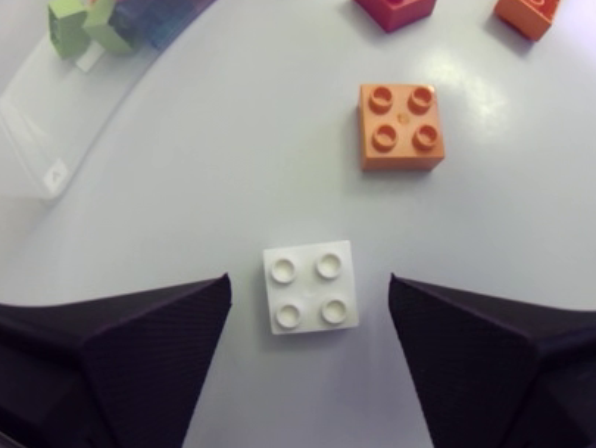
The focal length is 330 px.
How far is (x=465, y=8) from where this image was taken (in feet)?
0.46

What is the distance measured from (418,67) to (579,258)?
0.13 m

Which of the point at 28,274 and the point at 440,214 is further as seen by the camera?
the point at 28,274

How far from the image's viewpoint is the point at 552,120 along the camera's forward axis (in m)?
0.13

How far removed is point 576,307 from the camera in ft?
0.39

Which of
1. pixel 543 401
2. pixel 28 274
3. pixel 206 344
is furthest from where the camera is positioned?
pixel 28 274

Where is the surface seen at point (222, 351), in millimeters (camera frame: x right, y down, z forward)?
(-33, 56, 136)

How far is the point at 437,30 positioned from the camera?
0.457 feet

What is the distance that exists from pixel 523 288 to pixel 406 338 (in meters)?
0.07

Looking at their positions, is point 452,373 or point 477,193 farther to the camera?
point 477,193

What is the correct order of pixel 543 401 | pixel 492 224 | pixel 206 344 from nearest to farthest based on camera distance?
pixel 543 401
pixel 206 344
pixel 492 224

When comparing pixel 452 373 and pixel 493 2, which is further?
pixel 493 2

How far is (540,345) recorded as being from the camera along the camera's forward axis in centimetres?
4.0

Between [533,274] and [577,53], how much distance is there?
0.14m

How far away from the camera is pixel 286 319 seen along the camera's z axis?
0.12 m

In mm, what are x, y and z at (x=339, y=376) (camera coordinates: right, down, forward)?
(17, 65, 130)

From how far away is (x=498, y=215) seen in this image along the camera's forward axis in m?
0.13

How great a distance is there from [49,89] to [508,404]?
265mm

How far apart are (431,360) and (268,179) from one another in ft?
0.32

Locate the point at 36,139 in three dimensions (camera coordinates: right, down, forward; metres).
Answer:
(-0.169, -0.050, 0.160)

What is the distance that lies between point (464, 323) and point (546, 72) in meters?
0.16

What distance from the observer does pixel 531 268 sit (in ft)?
0.41

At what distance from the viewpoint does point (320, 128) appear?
5.54 inches
